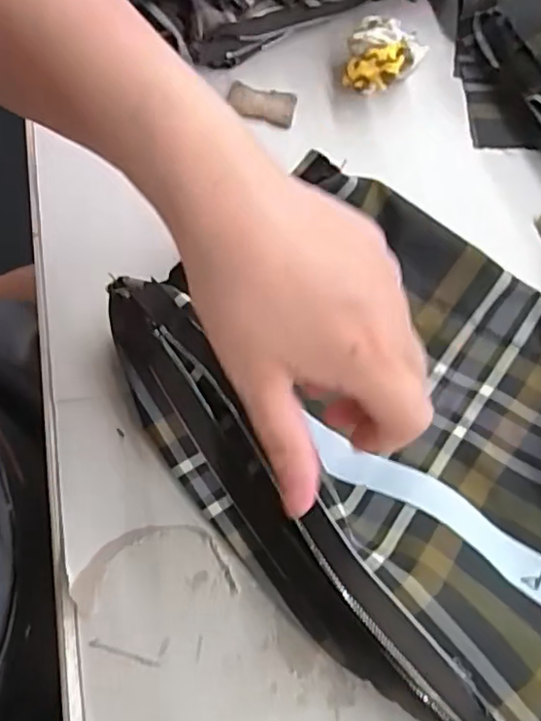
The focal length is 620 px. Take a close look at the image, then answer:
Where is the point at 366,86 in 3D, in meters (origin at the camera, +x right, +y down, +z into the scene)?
(0.063, -0.191, 0.456)

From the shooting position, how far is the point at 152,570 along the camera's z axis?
1.039ft

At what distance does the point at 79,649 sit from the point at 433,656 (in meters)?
0.168

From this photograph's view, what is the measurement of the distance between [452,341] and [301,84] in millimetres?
220

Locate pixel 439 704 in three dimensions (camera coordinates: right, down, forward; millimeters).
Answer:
(73, 156, 286)

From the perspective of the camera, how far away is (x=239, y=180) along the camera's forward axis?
0.726ft

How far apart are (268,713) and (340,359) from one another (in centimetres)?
18.7

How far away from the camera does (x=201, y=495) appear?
328mm

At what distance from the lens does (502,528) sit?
0.335m

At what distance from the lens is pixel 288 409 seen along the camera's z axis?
24.3 cm

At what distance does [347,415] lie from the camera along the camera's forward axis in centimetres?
30.3

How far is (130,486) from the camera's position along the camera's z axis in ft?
1.085

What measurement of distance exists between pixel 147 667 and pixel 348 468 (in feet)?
0.480

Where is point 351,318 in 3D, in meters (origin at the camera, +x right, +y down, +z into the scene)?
(0.027, -0.014, 0.233)

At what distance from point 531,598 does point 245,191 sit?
0.779 feet

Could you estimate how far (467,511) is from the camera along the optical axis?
335mm

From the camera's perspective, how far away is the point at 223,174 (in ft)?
0.719

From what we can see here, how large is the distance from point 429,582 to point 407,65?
1.146 ft
